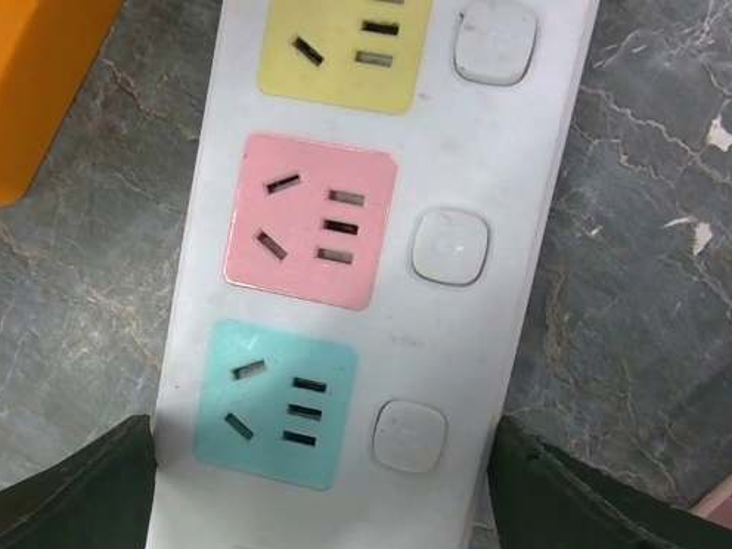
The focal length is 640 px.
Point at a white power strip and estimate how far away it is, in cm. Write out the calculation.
Pixel: (359, 295)
Edge pixels: (180, 269), (514, 347)
Span in pixels = √((514 - 180)² + (347 - 269)²) = 343 px
Physical span ≈ 7.6 cm
Depth = focal length · physical span / span in pixels = 640 · 7.6 / 343 = 14.2 cm
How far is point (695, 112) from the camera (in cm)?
15.9
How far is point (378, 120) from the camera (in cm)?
13.5
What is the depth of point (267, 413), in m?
0.145
